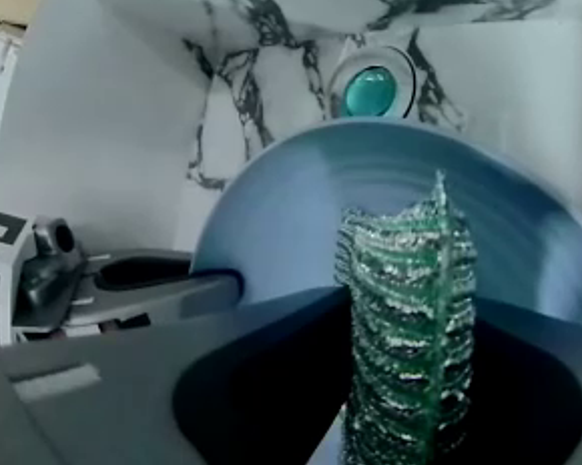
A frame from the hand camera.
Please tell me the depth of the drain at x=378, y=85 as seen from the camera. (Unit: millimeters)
~149 mm.
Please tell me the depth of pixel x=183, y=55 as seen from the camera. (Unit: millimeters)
~262 mm.
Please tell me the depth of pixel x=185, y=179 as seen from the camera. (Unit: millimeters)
~310 mm.
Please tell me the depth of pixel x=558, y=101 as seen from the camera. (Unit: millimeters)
~82 mm.
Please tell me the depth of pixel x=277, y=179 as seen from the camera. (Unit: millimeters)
~171 mm.
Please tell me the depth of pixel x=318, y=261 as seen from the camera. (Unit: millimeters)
~172 mm.
